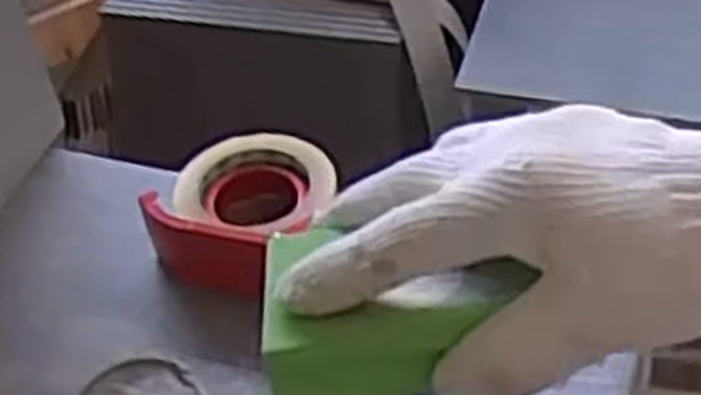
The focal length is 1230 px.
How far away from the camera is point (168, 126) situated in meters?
1.34

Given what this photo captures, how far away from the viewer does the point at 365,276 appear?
37.4 centimetres

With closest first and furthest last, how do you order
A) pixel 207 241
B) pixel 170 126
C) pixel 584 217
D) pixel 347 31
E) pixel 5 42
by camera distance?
pixel 584 217 < pixel 207 241 < pixel 5 42 < pixel 347 31 < pixel 170 126

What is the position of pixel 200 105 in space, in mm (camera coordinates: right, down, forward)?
(-158, -98, 1302)

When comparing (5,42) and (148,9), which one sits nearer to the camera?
(5,42)

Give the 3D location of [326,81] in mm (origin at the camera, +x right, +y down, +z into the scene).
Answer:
(-23, -115, 1220)

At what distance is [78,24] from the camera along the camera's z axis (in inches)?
70.16

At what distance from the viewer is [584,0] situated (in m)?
1.14

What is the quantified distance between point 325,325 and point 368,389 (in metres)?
0.02

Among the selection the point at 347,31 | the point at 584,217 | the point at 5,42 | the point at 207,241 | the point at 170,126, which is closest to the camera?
the point at 584,217

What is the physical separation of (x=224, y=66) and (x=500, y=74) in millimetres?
311

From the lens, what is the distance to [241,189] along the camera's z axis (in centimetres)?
84.5

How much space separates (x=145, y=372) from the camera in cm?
73.2

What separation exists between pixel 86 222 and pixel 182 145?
464 mm

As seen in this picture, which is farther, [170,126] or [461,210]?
[170,126]

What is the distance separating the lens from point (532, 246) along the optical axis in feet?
1.20

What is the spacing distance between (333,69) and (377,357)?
84.1 cm

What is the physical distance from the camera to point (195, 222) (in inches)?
31.73

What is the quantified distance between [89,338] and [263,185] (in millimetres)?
153

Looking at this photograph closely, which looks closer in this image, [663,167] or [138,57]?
[663,167]

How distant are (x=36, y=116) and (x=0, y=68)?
0.152ft

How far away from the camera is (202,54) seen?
4.091ft

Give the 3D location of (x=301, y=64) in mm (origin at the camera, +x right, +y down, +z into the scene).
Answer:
(-48, -131, 1215)
